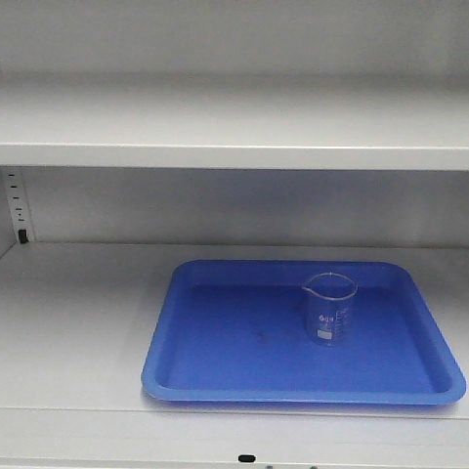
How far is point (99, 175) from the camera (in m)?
0.777
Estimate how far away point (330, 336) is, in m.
0.570
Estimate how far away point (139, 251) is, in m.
0.787
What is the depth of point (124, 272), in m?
0.728
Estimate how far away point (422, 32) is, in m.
0.678
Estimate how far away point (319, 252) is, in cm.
78.6
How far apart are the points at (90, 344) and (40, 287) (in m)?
0.166
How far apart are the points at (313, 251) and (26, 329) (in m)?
0.434
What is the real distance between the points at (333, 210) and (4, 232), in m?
0.534
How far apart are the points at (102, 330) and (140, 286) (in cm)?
10.2
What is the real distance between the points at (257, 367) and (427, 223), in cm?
41.7
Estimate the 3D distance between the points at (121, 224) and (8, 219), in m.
0.180
